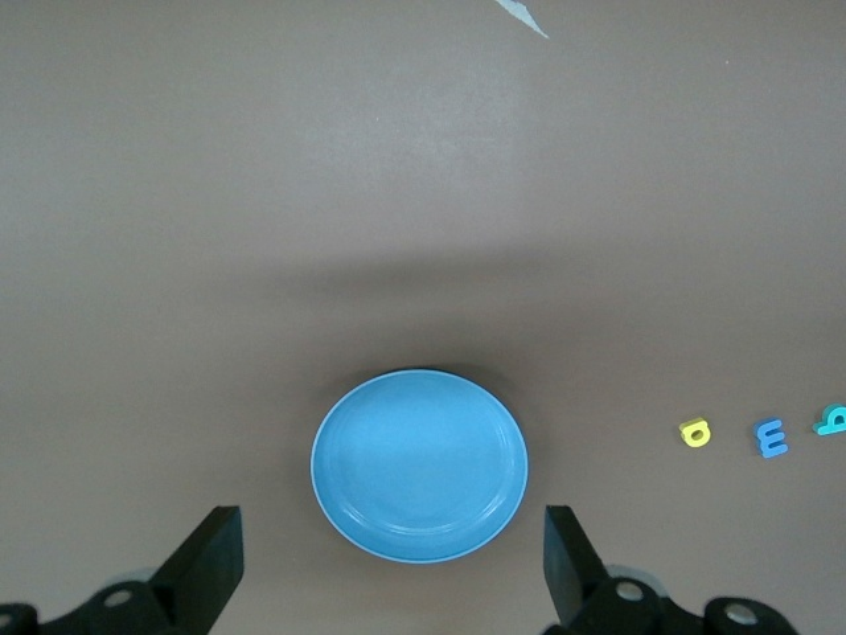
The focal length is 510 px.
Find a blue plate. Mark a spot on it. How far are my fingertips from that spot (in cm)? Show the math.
Where the fingertips would meet: at (394, 517), depth ≈ 16.4 cm
Blue plate: at (421, 462), depth ≈ 48.5 cm
Forward = object depth − fingertip depth = 48.5 − 16.4 = 32.1 cm
Right of the fingertips ≈ 0.5 cm
Down from the fingertips ≈ 6.9 cm
Straight-line distance = √(forward² + right² + down²) = √(32.1² + 0.5² + 6.9²) = 32.8 cm
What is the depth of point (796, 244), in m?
0.44
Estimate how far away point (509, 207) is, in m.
0.43
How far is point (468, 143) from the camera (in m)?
0.42
